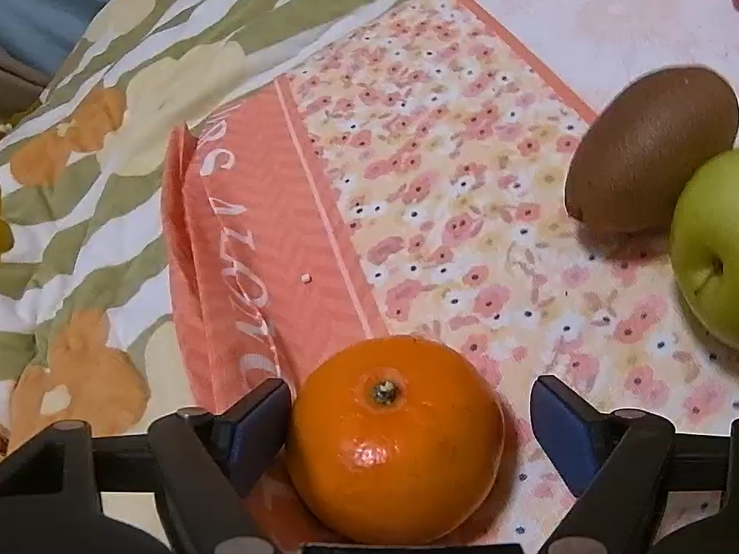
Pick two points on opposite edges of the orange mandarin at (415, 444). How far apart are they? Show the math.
Real size ≈ 5.3 cm
Edge pixels: (291, 422), (503, 460)
Size in pixels = √((503 - 291)² + (460 - 422)²) = 215 px
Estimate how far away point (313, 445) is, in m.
0.13
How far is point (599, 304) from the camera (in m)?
0.17
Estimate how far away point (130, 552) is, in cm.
5.6
